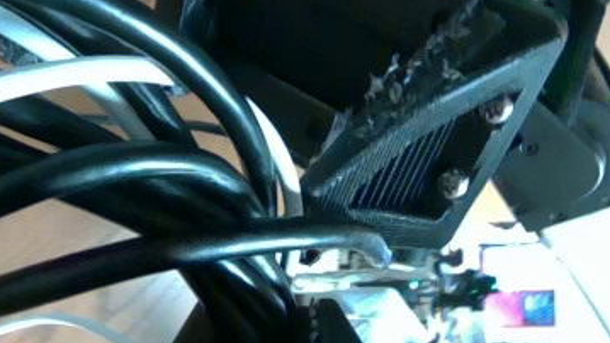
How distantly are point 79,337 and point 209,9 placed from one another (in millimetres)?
361

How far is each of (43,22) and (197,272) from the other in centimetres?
4.0

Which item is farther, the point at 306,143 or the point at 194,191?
the point at 306,143

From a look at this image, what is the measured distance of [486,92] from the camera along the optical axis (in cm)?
11.7

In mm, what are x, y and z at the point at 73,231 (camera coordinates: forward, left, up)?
(442, 188, -49)

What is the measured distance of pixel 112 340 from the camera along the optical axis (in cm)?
46.5

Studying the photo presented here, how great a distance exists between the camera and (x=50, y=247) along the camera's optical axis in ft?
1.368

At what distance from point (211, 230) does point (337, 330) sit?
0.023 m

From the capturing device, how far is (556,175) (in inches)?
9.10

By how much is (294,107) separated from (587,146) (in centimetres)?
12.6

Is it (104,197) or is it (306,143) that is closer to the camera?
(104,197)

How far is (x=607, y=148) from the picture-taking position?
0.792 feet

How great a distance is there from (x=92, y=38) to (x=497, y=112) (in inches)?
3.53

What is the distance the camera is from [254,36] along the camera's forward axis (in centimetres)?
17.3

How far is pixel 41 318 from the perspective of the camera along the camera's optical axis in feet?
1.326

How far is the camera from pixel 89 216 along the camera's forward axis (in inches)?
18.15

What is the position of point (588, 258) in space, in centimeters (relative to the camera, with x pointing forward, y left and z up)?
(27.4, -13.5, -4.1)

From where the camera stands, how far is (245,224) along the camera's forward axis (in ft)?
0.268

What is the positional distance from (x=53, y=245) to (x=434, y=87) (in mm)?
390

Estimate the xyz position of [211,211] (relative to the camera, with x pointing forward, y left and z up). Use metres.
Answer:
(0.080, 0.014, -0.006)
